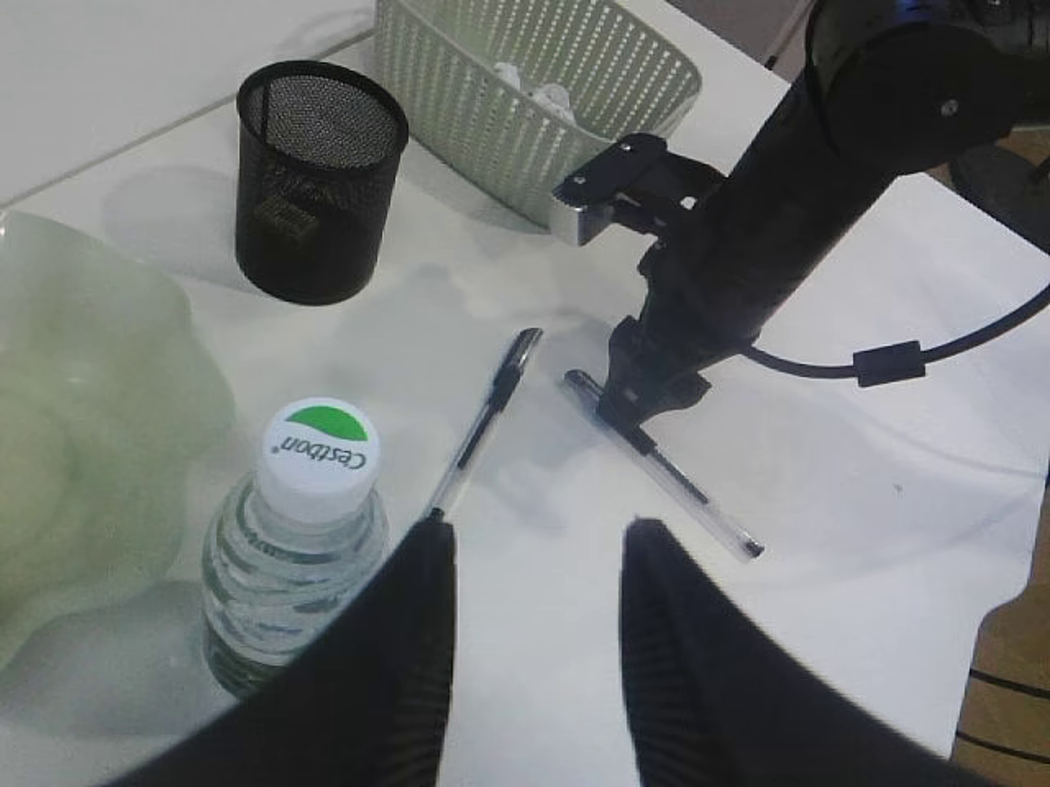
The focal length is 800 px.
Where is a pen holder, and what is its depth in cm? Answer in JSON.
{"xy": [315, 181], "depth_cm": 39.4}
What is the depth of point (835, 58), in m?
0.27
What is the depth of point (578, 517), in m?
0.44
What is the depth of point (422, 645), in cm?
9.0
